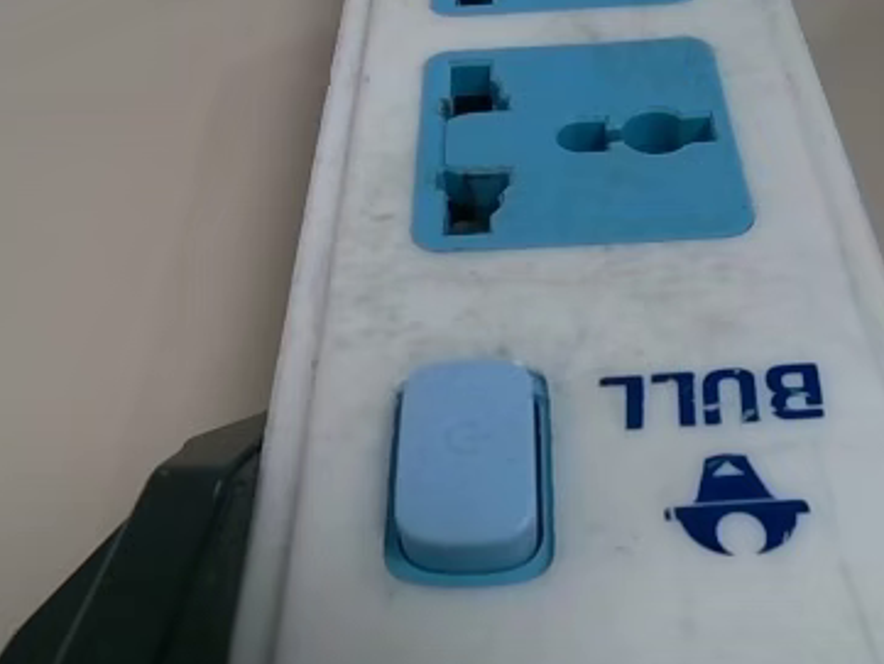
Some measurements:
width of the switch near (468, 427), in cm?
1.1 cm
Guess how far the power strip near (615, 545) is from the lens.
A: 7.1 cm
B: 14.9 cm
A
How far do you reckon the switch near (468, 427) is from the power strip near (615, 545), in cm?
1.4 cm
